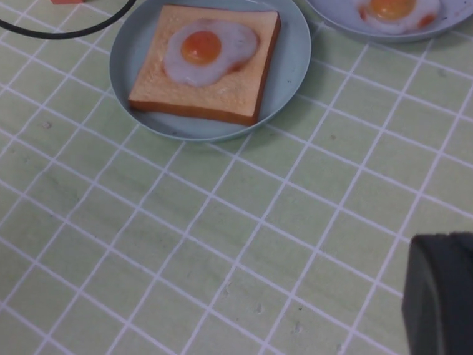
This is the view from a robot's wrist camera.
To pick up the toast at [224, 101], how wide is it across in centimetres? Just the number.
11.4
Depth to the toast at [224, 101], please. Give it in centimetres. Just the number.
48.3
